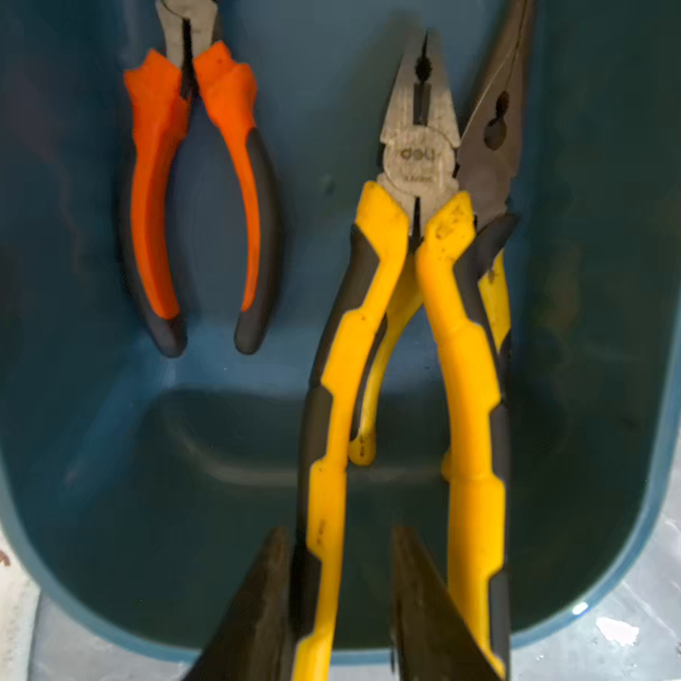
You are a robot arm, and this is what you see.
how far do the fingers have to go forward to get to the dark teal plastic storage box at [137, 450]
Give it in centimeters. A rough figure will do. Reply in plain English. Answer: Along where the gripper points, the separation between its tips and the dark teal plastic storage box at [137, 450] is 4 centimeters.
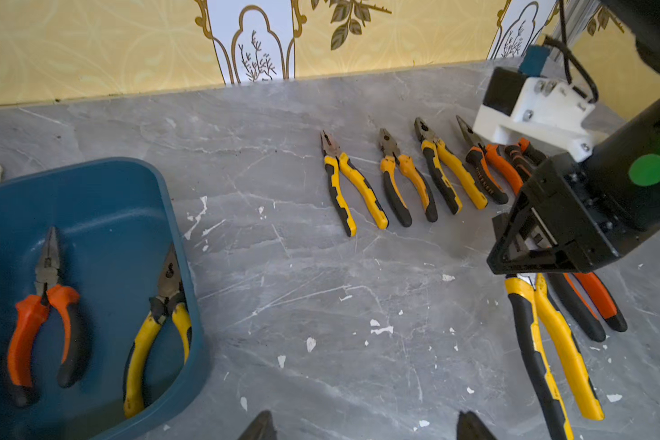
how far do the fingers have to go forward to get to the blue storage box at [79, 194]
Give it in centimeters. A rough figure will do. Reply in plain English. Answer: Along where the gripper points, the separation between its tips and the blue storage box at [79, 194] is 23 centimeters.
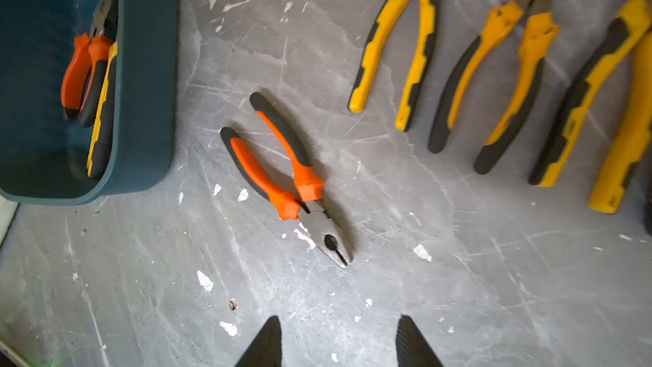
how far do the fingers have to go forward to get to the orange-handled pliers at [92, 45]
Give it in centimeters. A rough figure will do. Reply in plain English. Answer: Along where the gripper points, the separation between its tips and the orange-handled pliers at [92, 45] is 23 centimeters.
